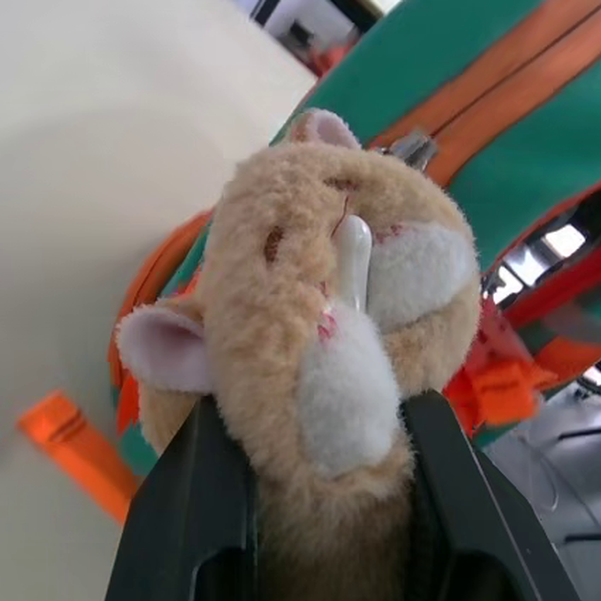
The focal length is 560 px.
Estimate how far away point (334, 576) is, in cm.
6.6
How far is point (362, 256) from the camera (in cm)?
8.1
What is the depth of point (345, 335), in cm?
7.1
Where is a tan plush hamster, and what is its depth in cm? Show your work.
Position in the image: (313, 324)
Edges: (116, 328), (399, 408)
Size in pixels = √((399 − 116)² + (408 − 328)²) = 294 px
True size ≈ 3.9 cm
Depth = focal length × true size ÷ size in pixels = 560 × 3.9 ÷ 294 = 7.4 cm
